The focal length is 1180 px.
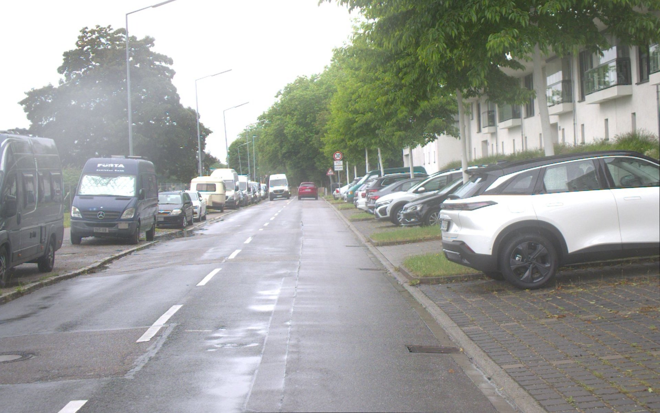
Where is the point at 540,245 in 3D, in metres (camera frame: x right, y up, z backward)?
(2.70, -0.54, -14.98)

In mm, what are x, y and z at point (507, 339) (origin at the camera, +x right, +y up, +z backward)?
(1704, -1284, -11153)

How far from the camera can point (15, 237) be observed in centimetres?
1990

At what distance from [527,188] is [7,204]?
9.34 m

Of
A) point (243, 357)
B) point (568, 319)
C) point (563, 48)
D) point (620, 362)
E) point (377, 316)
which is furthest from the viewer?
point (563, 48)

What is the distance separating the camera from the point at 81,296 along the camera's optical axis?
1745cm

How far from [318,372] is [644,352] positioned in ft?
8.91

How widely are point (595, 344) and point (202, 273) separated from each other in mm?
10604

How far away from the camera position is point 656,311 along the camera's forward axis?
12.0 m

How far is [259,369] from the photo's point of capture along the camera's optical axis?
950 centimetres

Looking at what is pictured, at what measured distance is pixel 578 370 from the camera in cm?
907

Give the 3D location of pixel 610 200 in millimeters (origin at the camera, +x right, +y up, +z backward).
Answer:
(3578, 24, -14906)

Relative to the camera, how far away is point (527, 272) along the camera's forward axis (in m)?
14.9

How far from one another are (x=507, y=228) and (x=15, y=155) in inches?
382

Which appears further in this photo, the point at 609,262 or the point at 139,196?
the point at 139,196

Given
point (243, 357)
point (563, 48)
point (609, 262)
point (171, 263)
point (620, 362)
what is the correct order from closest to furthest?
point (620, 362)
point (243, 357)
point (609, 262)
point (563, 48)
point (171, 263)

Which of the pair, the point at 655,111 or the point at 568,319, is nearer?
the point at 568,319

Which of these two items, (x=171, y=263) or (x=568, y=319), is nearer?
(x=568, y=319)

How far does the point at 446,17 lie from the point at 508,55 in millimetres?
1307

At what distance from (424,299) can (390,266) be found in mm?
6929

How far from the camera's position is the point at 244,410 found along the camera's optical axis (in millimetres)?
7738

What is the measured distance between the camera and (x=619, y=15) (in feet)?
57.9

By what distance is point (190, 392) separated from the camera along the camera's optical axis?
338 inches
